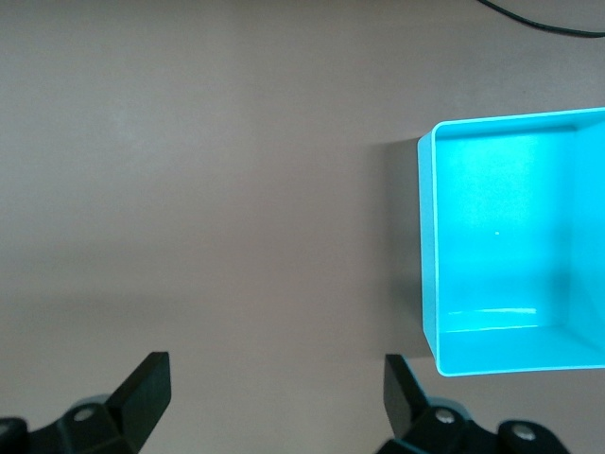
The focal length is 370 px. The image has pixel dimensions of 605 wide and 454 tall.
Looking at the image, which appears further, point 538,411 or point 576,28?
point 538,411

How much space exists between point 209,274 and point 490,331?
42.7cm

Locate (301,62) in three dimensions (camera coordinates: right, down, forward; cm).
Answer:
(-0.5, -22.3, 49.1)

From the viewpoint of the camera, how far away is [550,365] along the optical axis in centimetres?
45.0

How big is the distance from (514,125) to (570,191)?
155 mm

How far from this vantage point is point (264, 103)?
0.501m

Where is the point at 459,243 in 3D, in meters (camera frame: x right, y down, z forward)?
(0.226, 0.022, 0.531)

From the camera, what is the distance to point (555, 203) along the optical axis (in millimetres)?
517

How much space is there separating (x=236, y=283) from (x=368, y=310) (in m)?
0.202

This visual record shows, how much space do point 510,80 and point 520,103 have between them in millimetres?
33

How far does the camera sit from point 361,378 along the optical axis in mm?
572

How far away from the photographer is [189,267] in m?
0.549

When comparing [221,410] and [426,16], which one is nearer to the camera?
[426,16]

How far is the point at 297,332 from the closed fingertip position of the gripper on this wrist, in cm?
41.1

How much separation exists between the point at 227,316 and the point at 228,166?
226 millimetres

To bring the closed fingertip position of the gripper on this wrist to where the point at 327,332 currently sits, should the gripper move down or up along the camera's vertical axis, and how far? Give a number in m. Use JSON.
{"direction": "down", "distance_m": 0.100}

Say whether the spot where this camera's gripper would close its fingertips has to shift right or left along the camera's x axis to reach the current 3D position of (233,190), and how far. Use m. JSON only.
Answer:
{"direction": "left", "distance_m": 0.092}

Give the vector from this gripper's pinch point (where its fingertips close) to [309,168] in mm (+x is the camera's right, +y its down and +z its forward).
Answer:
(18, -143, 351)

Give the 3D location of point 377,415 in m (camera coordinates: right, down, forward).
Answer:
(0.117, 0.300, 0.582)

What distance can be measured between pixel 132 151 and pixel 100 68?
11.9 cm

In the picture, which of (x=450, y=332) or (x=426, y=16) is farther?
(x=450, y=332)

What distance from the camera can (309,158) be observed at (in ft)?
1.681

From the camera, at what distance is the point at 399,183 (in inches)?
20.34

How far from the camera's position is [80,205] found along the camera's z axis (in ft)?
1.760

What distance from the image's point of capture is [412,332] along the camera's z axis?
1.832 feet
